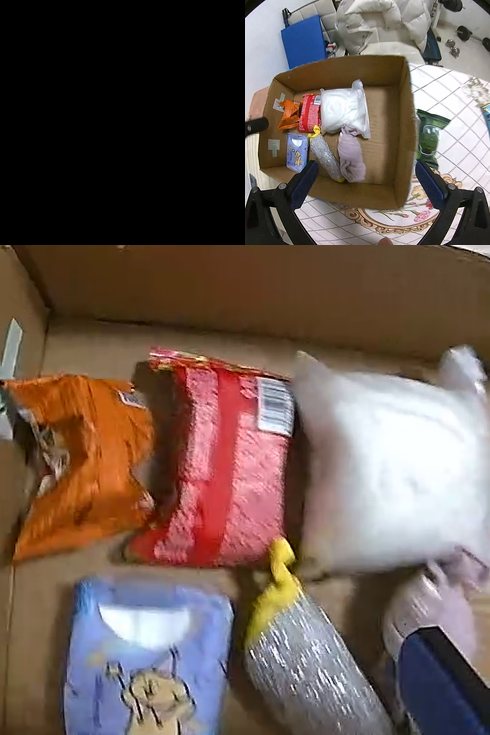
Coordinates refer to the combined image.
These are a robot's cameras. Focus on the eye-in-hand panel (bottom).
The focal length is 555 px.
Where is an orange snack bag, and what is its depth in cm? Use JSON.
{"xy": [85, 474], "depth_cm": 22.7}
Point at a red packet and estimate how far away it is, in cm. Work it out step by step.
Location: (230, 465)
Endpoints: (205, 568), (220, 360)
Apparent size = sqrt((220 - 205)^2 + (568 - 360)^2) = 209 px
Actual size: about 10.2 cm
Distance from the camera = focal length * actual size / apparent size = 555 * 10.2 / 209 = 27.1 cm
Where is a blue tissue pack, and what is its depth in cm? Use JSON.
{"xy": [148, 682], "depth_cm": 24.6}
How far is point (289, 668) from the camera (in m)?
0.242
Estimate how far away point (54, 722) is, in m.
0.274
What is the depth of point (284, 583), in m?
0.251
